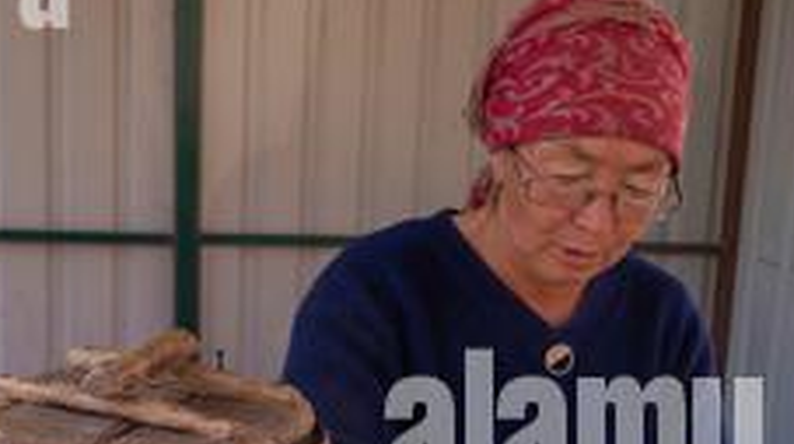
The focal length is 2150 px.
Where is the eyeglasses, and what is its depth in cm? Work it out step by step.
Location: (589, 190)
Edge pixels: (519, 180), (680, 204)
Size in pixels = √((680 − 519)² + (204 − 180)²) = 163 px
Physical size ≈ 14.6 cm
Distance from the camera = focal length × physical size / size in pixels = 2150 × 14.6 / 163 = 192.6 cm
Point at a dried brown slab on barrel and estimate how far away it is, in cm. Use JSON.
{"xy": [141, 417], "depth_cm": 164.7}
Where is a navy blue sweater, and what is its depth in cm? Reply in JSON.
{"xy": [431, 337], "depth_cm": 207.4}
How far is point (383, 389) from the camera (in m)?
2.022
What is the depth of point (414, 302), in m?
2.057
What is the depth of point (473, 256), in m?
2.099
